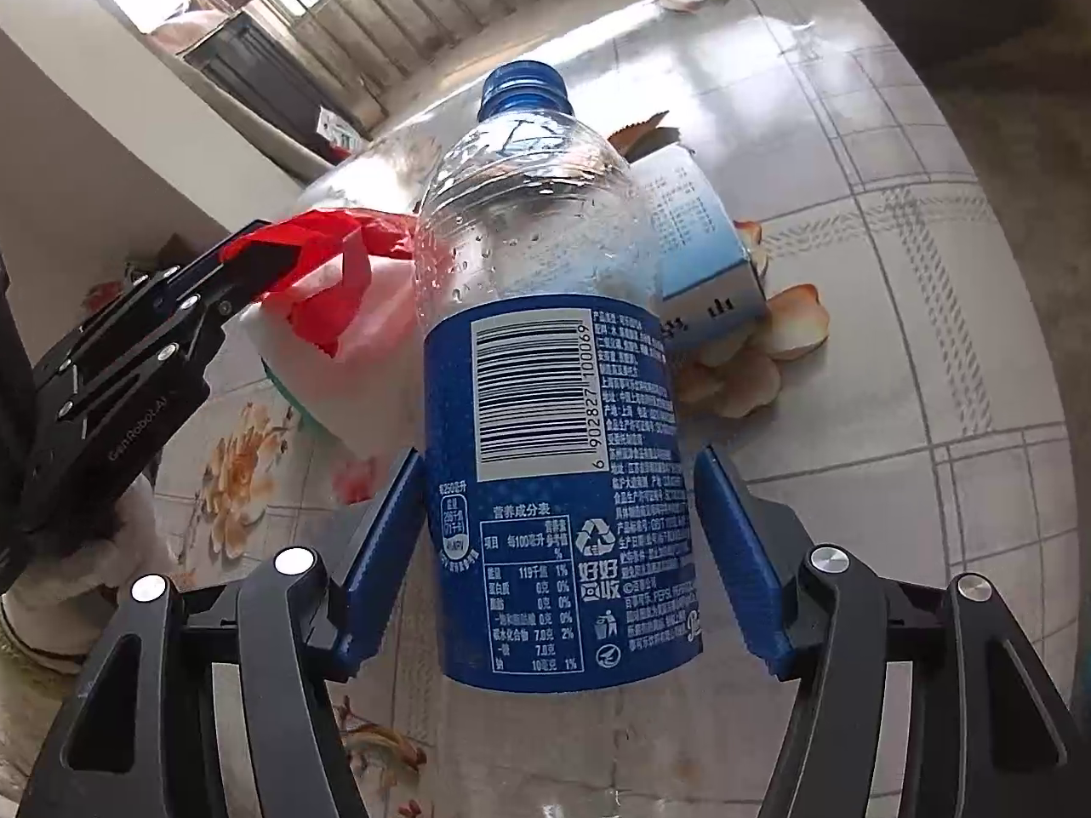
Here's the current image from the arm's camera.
The width of the empty Pepsi bottle at <551, 298> is 2.0 inches.
Looking at the blue-and-white carton at <700, 247> and the empty Pepsi bottle at <551, 298>, the one further back is the blue-and-white carton.
